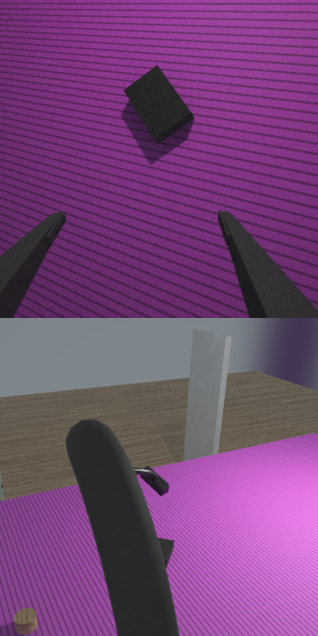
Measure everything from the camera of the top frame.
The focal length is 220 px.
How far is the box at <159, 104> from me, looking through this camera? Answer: 31 cm
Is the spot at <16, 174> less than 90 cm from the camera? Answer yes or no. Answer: yes
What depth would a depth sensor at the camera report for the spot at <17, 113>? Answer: 43 cm
